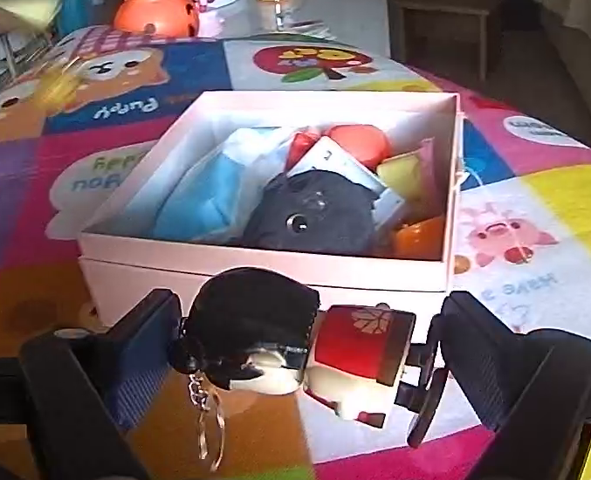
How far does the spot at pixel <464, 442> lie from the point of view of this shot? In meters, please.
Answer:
Approx. 0.29 meters
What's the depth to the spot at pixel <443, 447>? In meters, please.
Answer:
Approx. 0.29 meters
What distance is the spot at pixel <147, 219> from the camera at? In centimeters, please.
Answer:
Approx. 41 centimeters
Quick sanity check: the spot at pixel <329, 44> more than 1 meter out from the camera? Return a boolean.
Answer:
False
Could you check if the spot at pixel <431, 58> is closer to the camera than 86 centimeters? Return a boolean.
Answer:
False
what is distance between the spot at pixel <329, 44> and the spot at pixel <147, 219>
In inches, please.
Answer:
Approx. 17 inches
